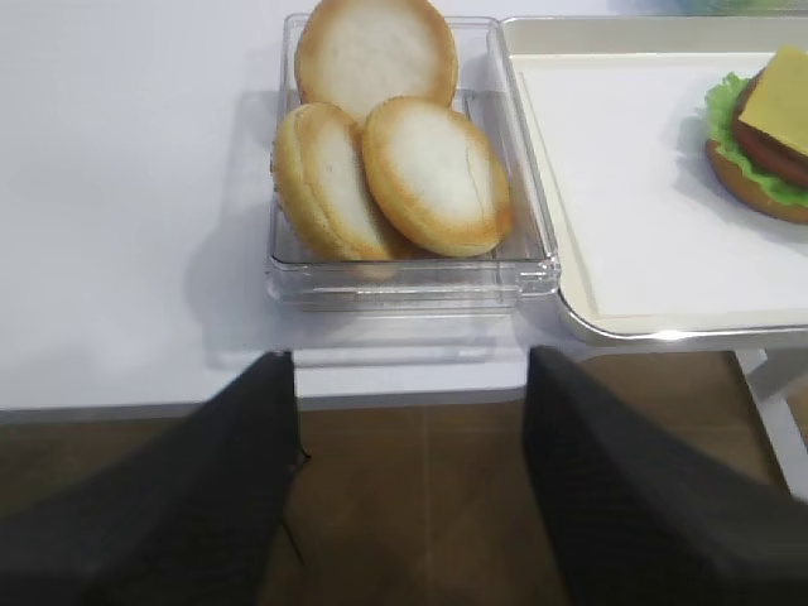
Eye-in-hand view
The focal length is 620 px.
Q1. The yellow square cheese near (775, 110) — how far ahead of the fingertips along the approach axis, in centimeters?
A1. Roughly 26.4 cm.

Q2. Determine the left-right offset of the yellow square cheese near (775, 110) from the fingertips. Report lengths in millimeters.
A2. Around 214 mm right.

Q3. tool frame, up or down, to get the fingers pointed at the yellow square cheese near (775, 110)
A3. The gripper should go up.

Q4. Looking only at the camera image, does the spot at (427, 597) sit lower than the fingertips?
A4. Yes.

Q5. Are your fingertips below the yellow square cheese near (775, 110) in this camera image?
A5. Yes.

